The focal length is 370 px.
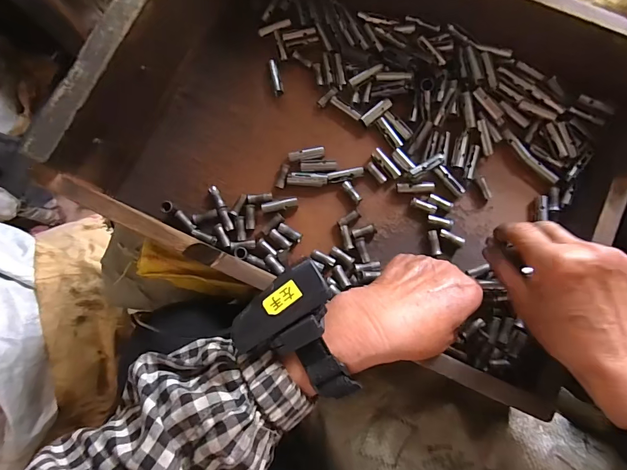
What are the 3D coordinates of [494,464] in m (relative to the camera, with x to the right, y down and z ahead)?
(0.161, 0.203, 0.330)

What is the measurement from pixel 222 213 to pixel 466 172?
0.25m

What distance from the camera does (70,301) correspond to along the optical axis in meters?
0.53

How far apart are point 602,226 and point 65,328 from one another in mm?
637

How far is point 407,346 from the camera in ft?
0.83

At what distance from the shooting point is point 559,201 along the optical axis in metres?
0.37

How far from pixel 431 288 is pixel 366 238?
109mm

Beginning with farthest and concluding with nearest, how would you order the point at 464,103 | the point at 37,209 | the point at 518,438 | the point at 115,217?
the point at 37,209, the point at 464,103, the point at 518,438, the point at 115,217

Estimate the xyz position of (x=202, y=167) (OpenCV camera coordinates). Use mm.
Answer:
(-117, -72, 392)

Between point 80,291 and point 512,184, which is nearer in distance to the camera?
point 512,184

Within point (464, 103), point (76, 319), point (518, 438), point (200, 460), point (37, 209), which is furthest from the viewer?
point (37, 209)

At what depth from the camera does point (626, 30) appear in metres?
0.31

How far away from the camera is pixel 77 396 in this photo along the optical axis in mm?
509

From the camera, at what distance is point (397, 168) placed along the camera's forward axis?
0.38 m

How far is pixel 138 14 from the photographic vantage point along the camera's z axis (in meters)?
0.30

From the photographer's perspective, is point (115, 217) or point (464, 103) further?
point (464, 103)

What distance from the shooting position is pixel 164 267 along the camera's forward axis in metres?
0.38

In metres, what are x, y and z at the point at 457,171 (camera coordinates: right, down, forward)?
(0.148, -0.066, 0.382)

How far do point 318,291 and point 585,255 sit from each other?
0.590 ft

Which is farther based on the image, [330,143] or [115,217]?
[330,143]

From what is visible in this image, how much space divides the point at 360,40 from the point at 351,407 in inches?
14.50

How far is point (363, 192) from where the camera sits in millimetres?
384

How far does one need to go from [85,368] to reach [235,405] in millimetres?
394
